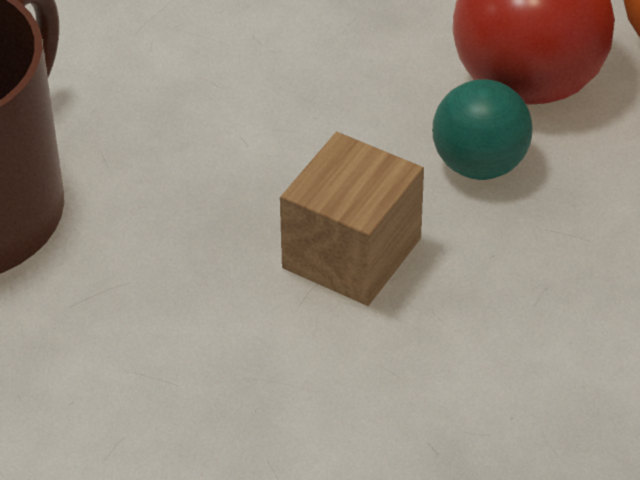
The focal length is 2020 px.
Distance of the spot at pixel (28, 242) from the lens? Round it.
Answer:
about 84cm
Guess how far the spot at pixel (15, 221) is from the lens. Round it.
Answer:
about 82cm
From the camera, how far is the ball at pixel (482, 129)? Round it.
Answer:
about 84cm
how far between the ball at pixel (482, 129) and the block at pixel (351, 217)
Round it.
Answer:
about 8cm
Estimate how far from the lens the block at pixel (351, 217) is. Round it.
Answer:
about 80cm
